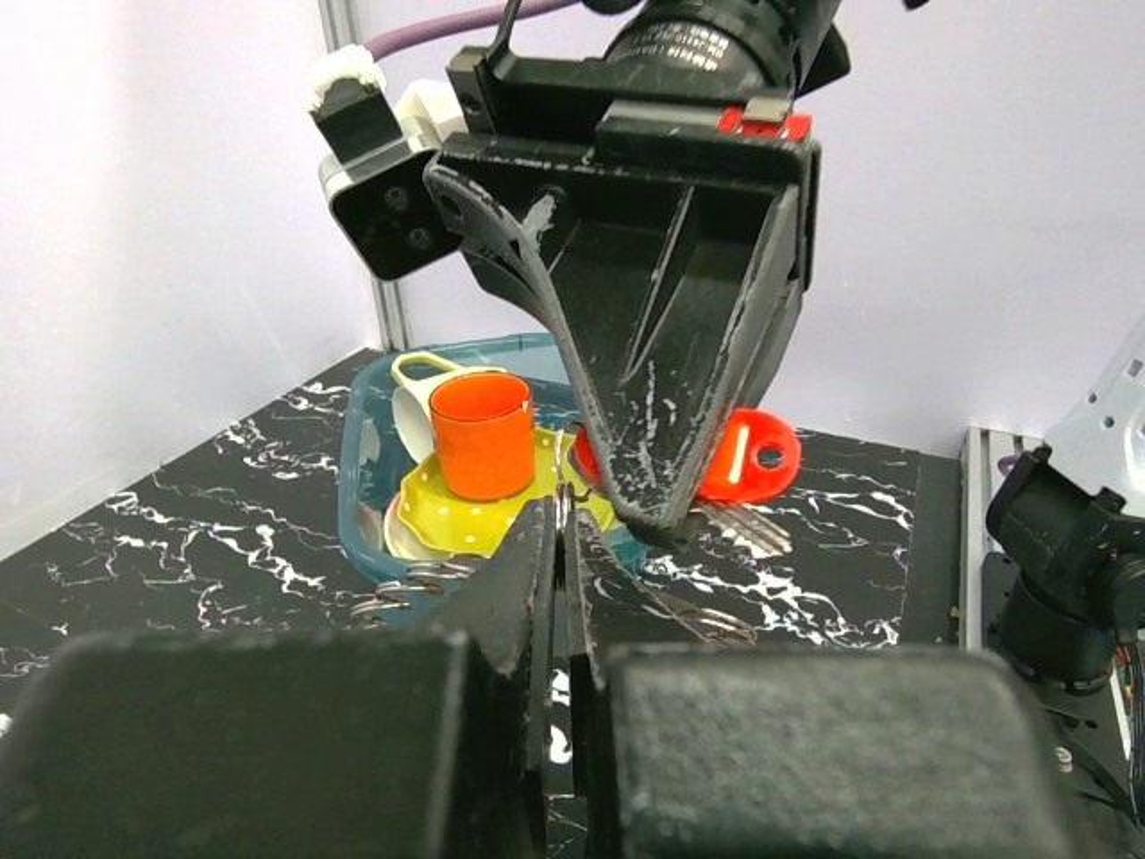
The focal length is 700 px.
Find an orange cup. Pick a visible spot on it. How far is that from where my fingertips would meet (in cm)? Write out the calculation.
Where the fingertips would meet: pixel (566, 526), depth ≈ 14.9 cm
Orange cup: pixel (487, 451), depth ≈ 57.5 cm
Forward = object depth − fingertip depth = 57.5 − 14.9 = 42.6 cm
Right of the fingertips ≈ -7.0 cm
Down from the fingertips ≈ -0.6 cm
Total distance = √(forward² + right² + down²) = √(42.6² + (-7.0)² + (-0.6)²) = 43.2 cm
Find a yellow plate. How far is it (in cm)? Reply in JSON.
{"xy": [448, 523], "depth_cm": 58.2}
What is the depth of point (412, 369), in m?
0.711
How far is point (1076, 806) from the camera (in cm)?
3.1
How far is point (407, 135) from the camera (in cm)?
22.2
